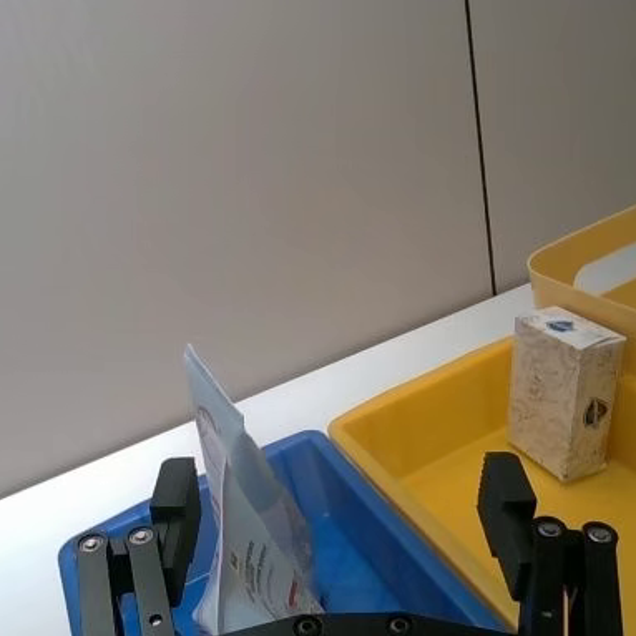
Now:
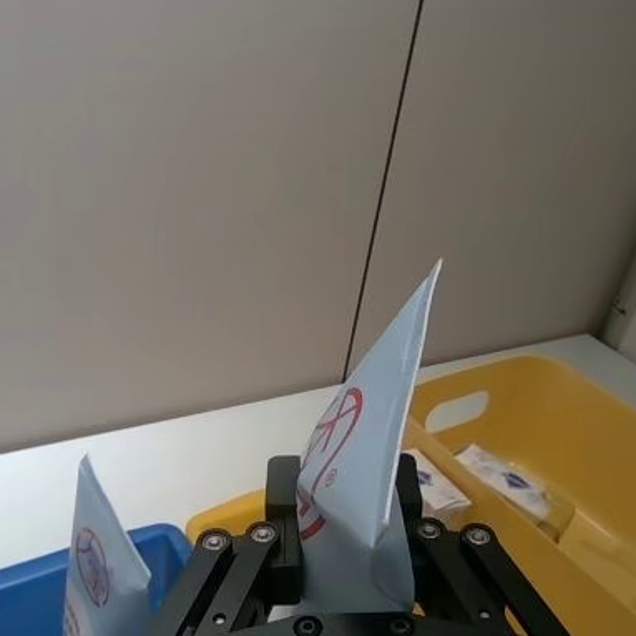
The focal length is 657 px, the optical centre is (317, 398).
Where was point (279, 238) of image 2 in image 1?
[377, 154]
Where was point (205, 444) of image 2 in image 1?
[357, 378]
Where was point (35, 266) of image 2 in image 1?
[157, 240]
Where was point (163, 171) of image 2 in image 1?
[244, 118]
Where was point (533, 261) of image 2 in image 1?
out of view
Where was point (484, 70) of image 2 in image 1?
out of view
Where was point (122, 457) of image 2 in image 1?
[280, 405]
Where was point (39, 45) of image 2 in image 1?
[102, 34]
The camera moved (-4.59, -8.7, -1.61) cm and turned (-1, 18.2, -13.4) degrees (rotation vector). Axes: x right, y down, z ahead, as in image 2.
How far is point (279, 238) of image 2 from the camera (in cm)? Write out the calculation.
Same point in image 1: (377, 154)
Lens distortion: small
Without the rotation = (377, 154) rotated by (1, -18.2, 13.4) degrees = (225, 135)
Parallax in y = 135 - 238 = -103 px
Pixels from centre = 135 - 398 = -263 px
Depth = (focal length * move down - pixels from centre * move ahead) / parallax = (657 * (-8.7) - (-263) * (-1.61)) / (-103) = (-5715.9 - 423.43) / (-103) = -6139.33 / (-103) = 59.6 cm
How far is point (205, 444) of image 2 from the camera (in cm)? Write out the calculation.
Same point in image 1: (357, 378)
Lens distortion: small
Without the rotation = (357, 378) rotated by (1, -18.2, 13.4) degrees = (152, 351)
Parallax in y = 351 - 444 = -93 px
Pixels from centre = 351 - 398 = -47 px
Depth = (focal length * move down - pixels from centre * move ahead) / parallax = (657 * (-8.7) - (-47) * (-1.61)) / (-93) = (-5715.9 - 75.67) / (-93) = -5791.57 / (-93) = 62.3 cm
